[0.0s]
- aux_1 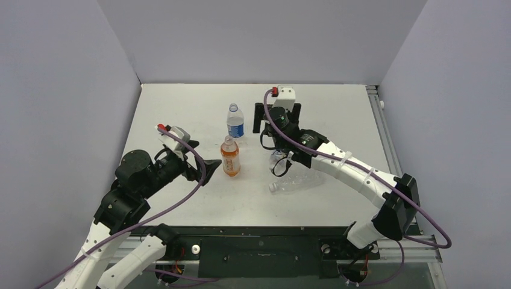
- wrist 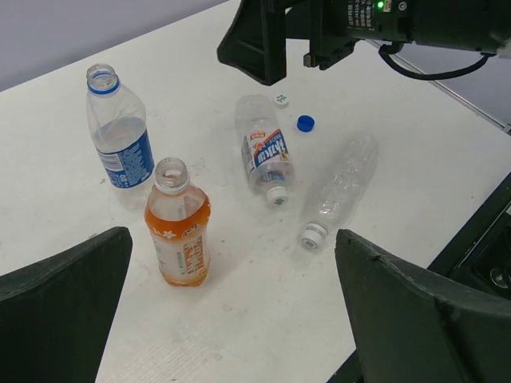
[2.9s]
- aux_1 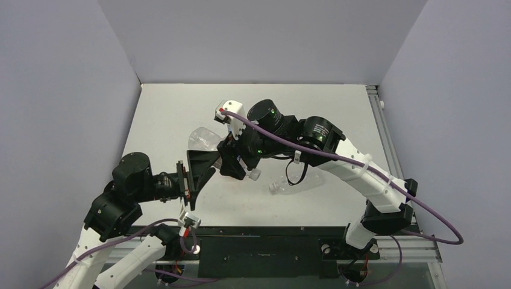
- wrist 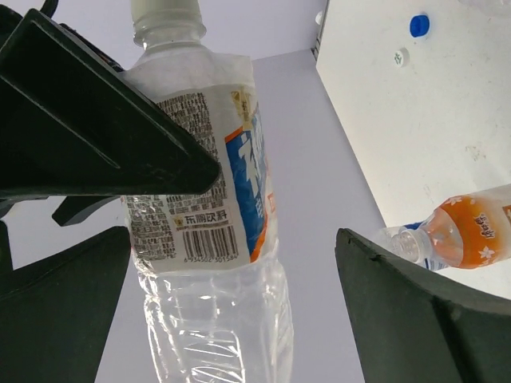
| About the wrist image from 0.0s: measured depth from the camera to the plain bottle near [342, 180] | 55.3 cm. |
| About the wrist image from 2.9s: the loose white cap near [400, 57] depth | 60.3 cm. |
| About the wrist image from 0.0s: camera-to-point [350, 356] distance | 43.5 cm. |
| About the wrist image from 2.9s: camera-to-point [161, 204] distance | 12.9 cm. |
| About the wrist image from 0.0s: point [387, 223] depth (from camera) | 54.6 cm. |
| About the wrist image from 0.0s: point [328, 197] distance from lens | 53.0 cm. |
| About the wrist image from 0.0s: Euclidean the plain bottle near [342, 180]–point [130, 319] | 36.8 cm. |
